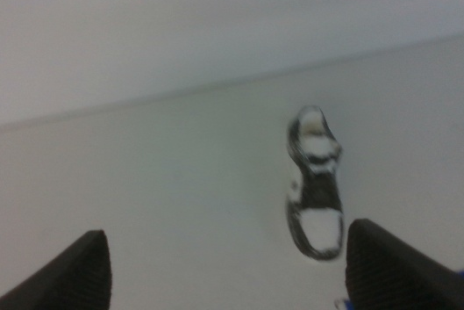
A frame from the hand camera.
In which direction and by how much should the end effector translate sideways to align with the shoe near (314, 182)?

8.8 centimetres right

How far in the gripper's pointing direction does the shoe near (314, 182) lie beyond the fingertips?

24.0 centimetres

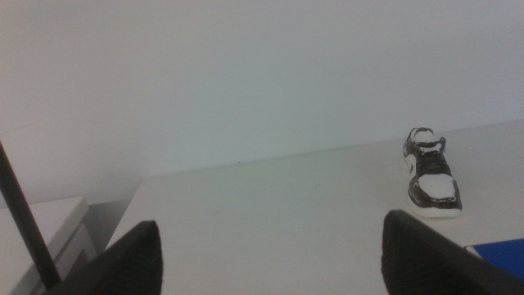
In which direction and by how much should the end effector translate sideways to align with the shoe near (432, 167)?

20.2 centimetres right

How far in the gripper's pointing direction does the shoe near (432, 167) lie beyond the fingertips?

30.9 centimetres

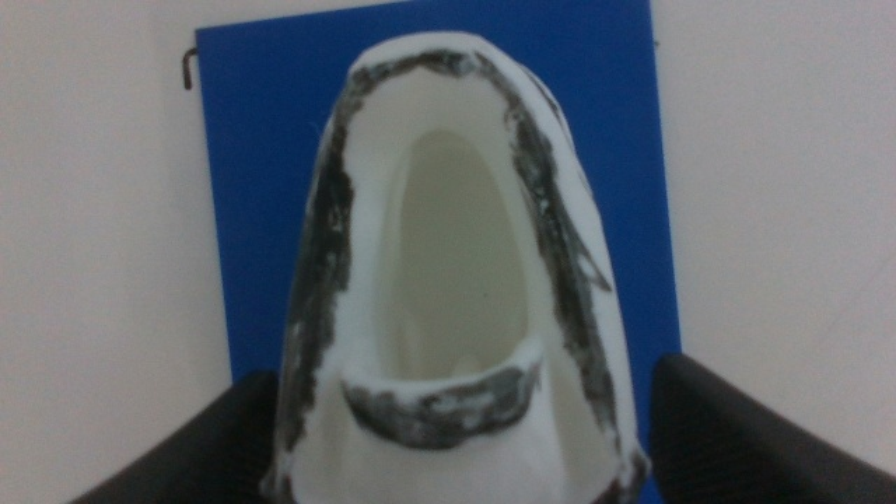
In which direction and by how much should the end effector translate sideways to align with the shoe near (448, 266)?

0.4 centimetres left

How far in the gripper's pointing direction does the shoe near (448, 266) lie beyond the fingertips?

0.7 centimetres

